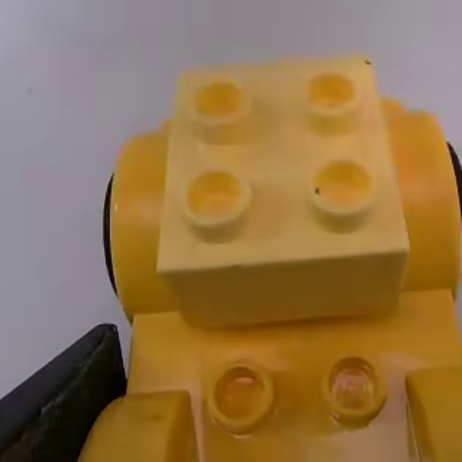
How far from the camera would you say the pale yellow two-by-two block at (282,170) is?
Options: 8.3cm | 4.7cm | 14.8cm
8.3cm
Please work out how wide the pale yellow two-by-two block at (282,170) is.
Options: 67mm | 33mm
33mm
